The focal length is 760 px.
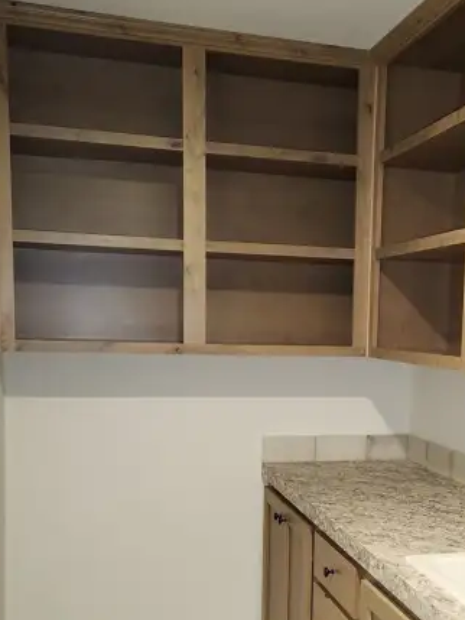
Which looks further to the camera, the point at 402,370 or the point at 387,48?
the point at 402,370

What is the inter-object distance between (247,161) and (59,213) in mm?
711

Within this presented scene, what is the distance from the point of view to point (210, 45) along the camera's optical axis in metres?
2.72

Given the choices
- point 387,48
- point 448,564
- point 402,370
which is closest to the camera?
point 448,564

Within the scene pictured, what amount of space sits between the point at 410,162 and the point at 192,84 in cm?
79

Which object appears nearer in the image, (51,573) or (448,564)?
(448,564)

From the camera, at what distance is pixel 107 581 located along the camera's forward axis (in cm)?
296

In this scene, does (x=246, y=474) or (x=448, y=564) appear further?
(x=246, y=474)

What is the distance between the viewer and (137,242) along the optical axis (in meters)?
2.71

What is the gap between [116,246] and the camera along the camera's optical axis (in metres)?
2.70

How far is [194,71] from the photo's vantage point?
2.71 metres

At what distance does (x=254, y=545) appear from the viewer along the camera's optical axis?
3.06 m

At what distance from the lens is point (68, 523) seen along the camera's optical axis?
294 cm

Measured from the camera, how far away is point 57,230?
292cm

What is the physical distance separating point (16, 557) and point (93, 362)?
2.60 feet

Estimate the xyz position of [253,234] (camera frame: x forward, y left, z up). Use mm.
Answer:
(3038, -88, 285)

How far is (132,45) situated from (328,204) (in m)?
0.91

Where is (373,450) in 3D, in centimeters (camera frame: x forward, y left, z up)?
(311, -59, -59)

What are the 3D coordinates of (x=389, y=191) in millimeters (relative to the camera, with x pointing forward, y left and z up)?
(2782, -571, 424)

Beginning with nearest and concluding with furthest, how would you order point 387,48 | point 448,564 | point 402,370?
point 448,564 < point 387,48 < point 402,370

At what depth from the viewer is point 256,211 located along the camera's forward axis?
3.05 metres

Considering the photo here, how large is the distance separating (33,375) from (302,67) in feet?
4.90

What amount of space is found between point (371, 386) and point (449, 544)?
1293 mm
